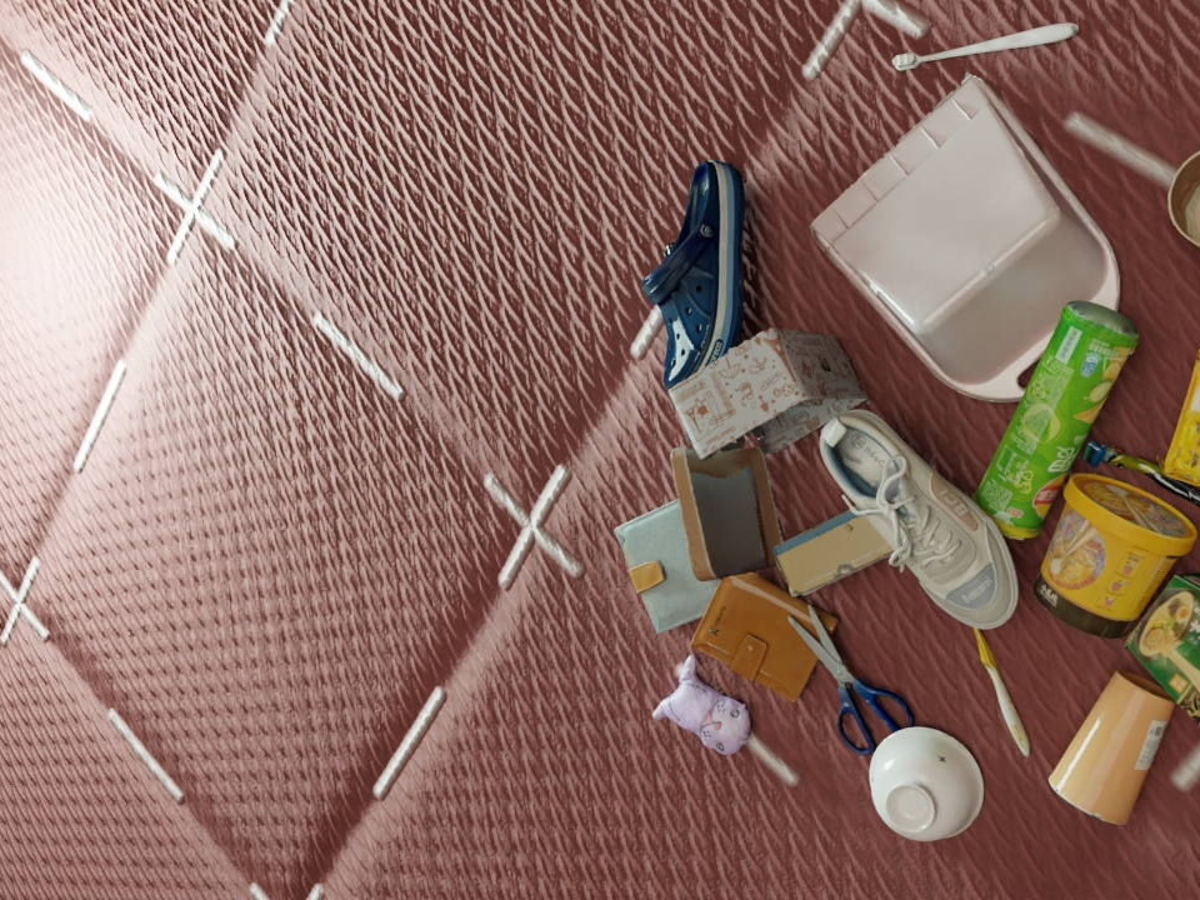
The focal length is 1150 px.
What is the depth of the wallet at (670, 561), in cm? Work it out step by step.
Opposite edges: (642, 514), (696, 621)
True span parallel to the image plane ≈ 13.2 cm
Apparent span = √((696 - 642)² + (621 - 514)²) = 120 px
Distance from the camera = focal length × true span / apparent span = 1150 × 13.2 / 120 = 126.5 cm
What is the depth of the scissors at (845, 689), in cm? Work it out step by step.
Opposite edges: (789, 617), (902, 730)
True span parallel to the image plane ≈ 16.4 cm
Apparent span = √((902 - 789)² + (730 - 617)²) = 160 px
Distance from the camera = focal length × true span / apparent span = 1150 × 16.4 / 160 = 117.9 cm
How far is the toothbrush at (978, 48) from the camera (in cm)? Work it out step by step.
Opposite edges: (892, 64), (1078, 28)
True span parallel to the image plane ≈ 18.2 cm
Apparent span = √((1078 - 892)² + (64 - 28)²) = 189 px
Distance from the camera = focal length × true span / apparent span = 1150 × 18.2 / 189 = 110.7 cm
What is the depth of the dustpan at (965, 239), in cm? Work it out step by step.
Opposite edges: (934, 109), (1118, 308)
True span parallel to the image plane ≈ 26.2 cm
Apparent span = √((1118 - 934)² + (308 - 109)²) = 271 px
Distance from the camera = focal length × true span / apparent span = 1150 × 26.2 / 271 = 111.2 cm
